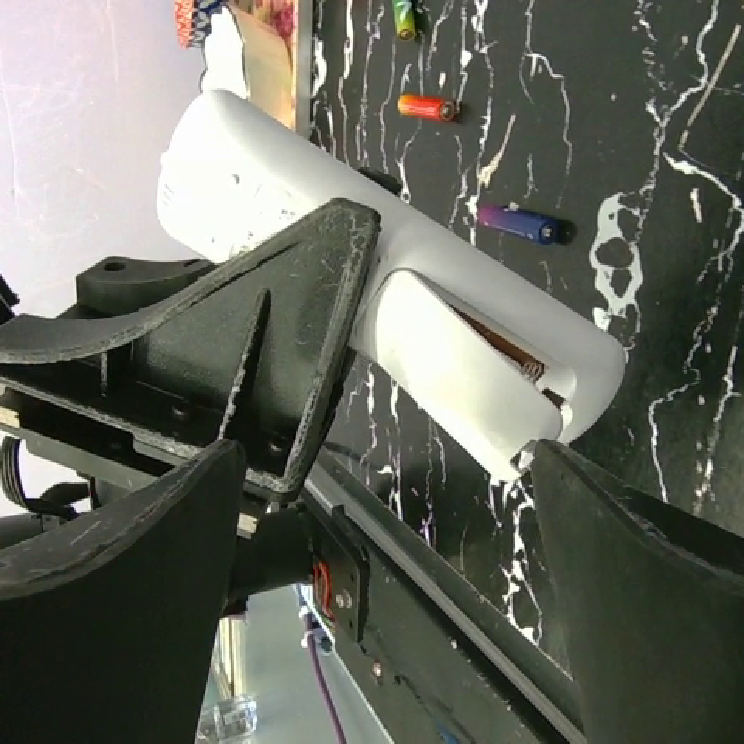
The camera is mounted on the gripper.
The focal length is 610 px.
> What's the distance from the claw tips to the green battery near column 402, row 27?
Around 26.8 centimetres.
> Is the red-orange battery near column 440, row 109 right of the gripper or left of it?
Right.
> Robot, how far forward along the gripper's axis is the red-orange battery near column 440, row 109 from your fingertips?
Around 21.1 centimetres.
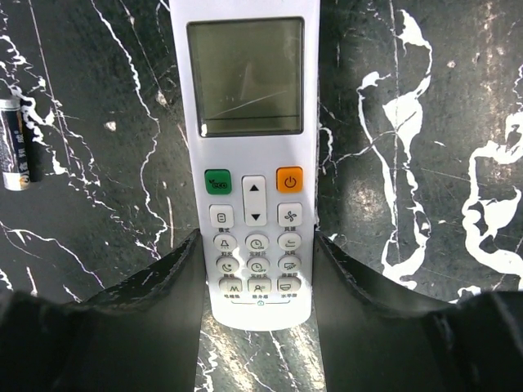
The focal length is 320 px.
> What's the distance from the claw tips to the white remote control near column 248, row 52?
Around 8.3 centimetres.
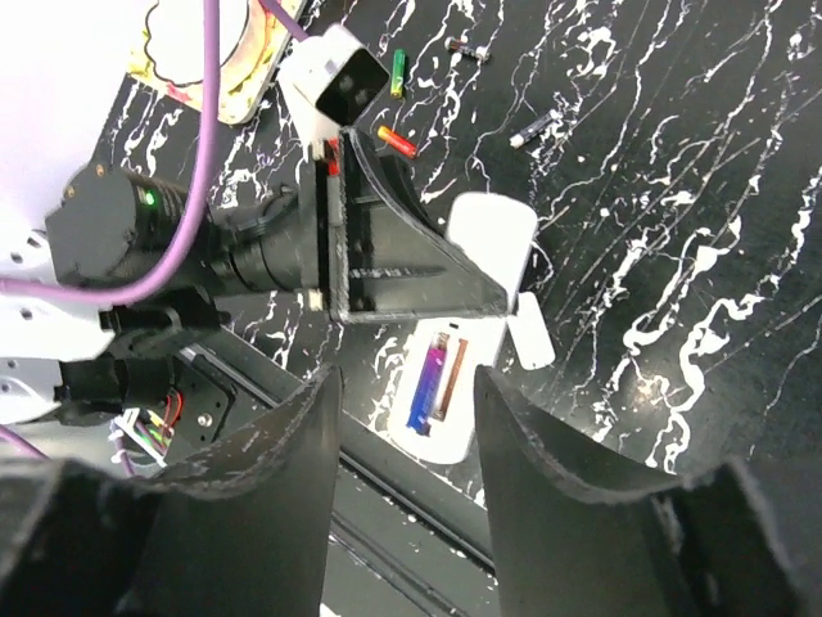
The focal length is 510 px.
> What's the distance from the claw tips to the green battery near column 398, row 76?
Around 39.6 centimetres.
